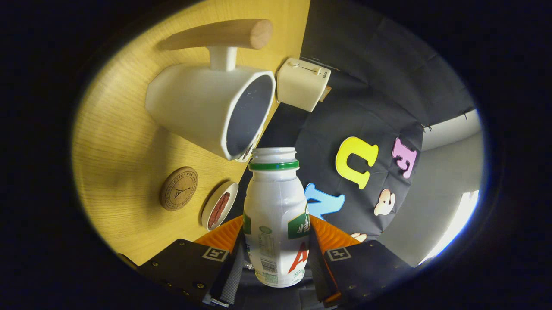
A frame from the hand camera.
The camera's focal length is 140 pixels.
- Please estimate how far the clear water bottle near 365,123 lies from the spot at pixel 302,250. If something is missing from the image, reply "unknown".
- unknown
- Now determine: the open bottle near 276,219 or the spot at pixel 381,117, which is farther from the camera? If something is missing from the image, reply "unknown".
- the spot at pixel 381,117
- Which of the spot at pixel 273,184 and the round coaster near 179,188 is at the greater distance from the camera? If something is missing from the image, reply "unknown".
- the round coaster near 179,188
